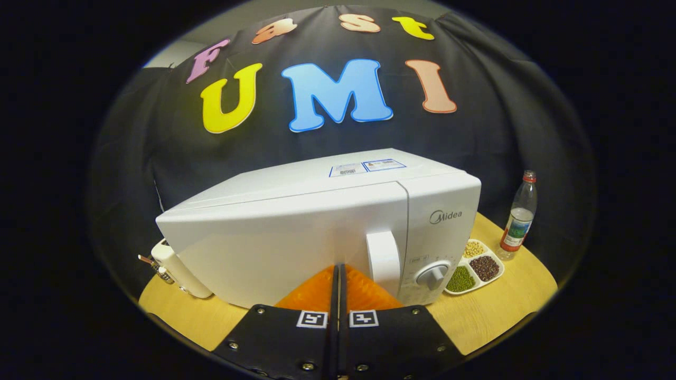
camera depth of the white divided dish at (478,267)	0.229 m
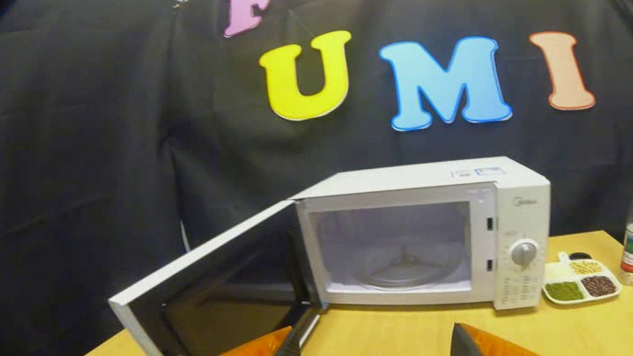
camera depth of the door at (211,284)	0.287 m
